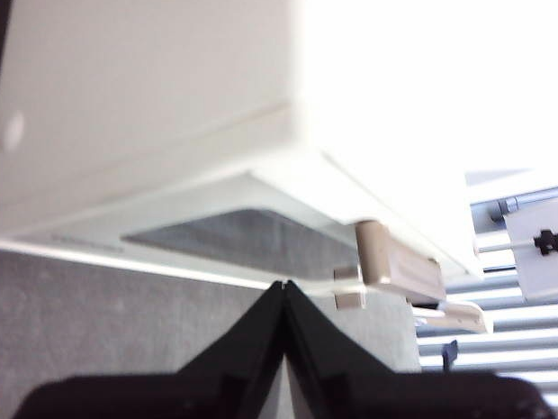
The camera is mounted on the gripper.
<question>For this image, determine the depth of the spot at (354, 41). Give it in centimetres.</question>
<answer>15.2 centimetres.</answer>
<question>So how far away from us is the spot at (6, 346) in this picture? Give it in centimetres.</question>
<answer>Depth: 21.9 centimetres.</answer>
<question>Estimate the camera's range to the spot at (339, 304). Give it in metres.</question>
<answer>0.433 metres, roughly.</answer>
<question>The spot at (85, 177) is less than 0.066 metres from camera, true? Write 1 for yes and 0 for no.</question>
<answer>0</answer>
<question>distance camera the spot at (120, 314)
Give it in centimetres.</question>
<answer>28.3 centimetres.</answer>
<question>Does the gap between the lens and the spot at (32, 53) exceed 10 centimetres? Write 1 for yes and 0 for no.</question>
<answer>1</answer>
